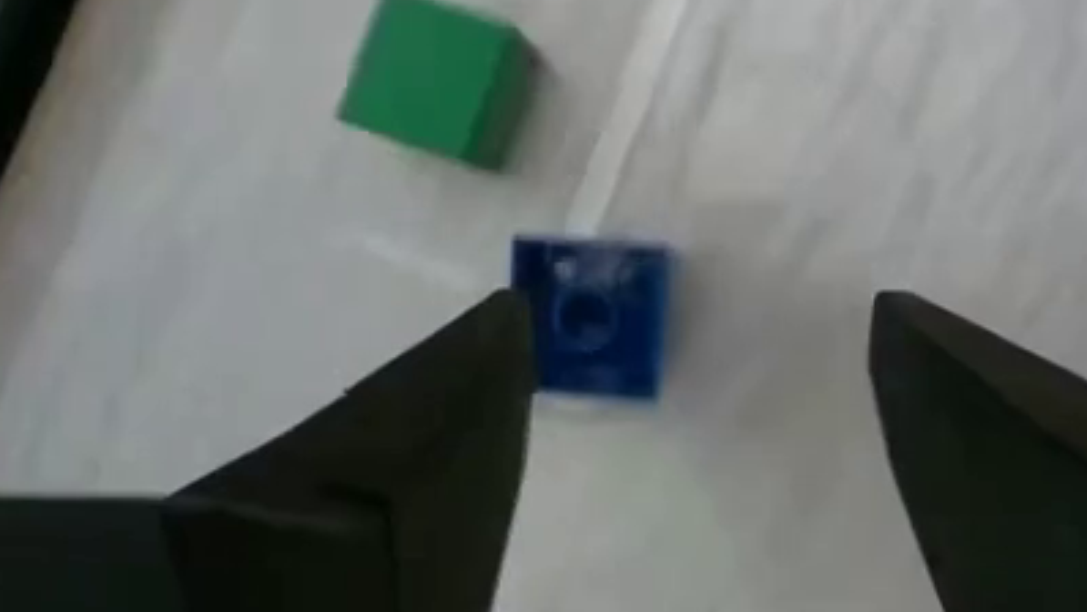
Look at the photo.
| the small green cube est. width | 4 cm. |
